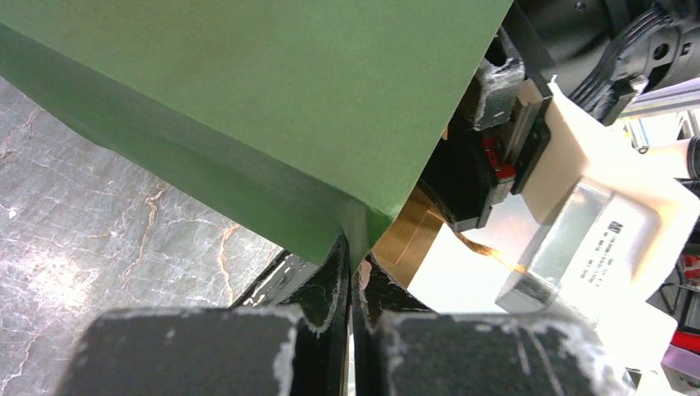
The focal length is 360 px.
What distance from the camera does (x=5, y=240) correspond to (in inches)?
9.26

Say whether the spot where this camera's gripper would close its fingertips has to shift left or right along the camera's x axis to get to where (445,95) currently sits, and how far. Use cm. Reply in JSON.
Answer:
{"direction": "right", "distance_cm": 2.8}

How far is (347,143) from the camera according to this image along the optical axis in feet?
0.346

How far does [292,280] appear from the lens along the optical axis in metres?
0.346

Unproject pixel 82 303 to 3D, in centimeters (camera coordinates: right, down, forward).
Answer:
(-19.9, 7.6, 25.7)

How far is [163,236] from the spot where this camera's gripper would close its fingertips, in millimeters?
206

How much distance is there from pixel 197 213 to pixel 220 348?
0.296m

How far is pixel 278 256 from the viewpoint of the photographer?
34.5 centimetres

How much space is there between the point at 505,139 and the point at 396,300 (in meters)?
0.083

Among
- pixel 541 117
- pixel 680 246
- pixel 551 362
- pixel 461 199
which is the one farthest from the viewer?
pixel 461 199

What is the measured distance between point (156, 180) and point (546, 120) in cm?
27.9

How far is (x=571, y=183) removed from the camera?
0.371ft

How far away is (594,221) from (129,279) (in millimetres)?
303

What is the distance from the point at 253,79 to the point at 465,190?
112mm

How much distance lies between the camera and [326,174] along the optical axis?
10.4 centimetres

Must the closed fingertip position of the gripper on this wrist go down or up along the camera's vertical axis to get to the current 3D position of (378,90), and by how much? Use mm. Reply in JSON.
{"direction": "up", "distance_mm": 51}

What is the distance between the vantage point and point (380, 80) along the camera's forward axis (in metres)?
0.108

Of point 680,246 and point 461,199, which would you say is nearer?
point 680,246

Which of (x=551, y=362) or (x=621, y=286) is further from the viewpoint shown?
(x=621, y=286)

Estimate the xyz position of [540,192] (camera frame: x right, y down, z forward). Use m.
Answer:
(0.071, -0.002, 0.136)

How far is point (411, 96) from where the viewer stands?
0.105 meters

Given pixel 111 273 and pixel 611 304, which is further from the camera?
pixel 111 273

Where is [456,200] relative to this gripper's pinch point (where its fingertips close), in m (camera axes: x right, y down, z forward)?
(0.052, -0.018, 0.027)

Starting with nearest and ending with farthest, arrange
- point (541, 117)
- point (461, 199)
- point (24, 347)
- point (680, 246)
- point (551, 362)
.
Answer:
point (551, 362), point (680, 246), point (541, 117), point (461, 199), point (24, 347)

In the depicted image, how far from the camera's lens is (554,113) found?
0.367 ft

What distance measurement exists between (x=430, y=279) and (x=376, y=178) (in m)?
0.368

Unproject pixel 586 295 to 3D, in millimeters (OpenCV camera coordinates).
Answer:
(61, 26, 94)
